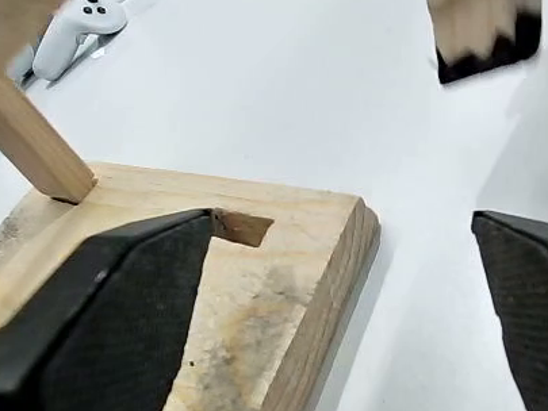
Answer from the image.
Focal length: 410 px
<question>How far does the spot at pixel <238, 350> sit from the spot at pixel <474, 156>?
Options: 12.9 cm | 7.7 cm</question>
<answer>12.9 cm</answer>
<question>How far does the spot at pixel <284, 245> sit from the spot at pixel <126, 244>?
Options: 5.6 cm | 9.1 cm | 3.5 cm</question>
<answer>9.1 cm</answer>
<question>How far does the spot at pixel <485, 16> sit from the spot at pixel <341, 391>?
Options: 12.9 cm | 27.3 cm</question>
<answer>12.9 cm</answer>
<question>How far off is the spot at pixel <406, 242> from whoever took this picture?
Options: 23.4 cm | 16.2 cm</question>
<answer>16.2 cm</answer>
